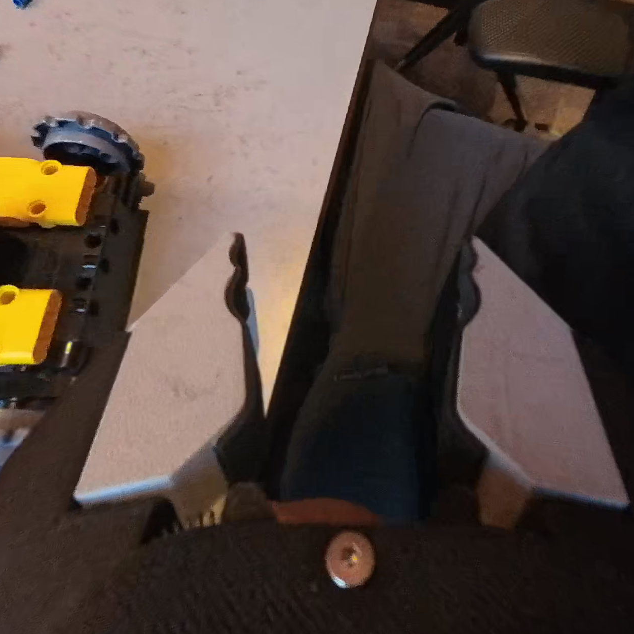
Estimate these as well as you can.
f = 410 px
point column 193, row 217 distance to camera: 19.1 centimeters
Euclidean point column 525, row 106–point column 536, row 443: 134.3 centimeters
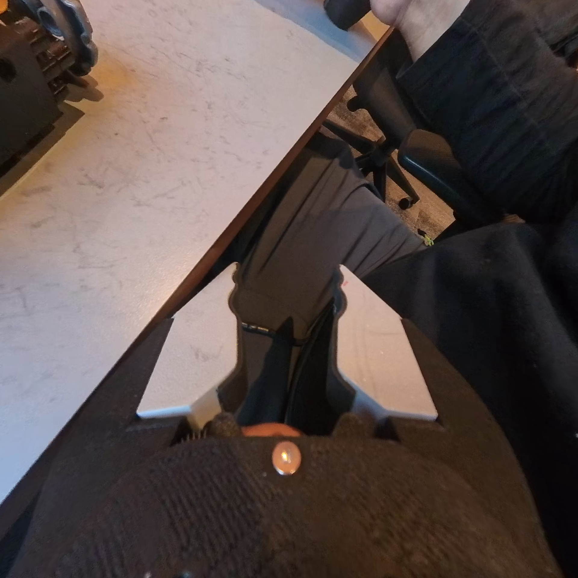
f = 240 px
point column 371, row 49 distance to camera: 24.2 centimeters
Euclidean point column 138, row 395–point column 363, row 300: 8.4 centimeters
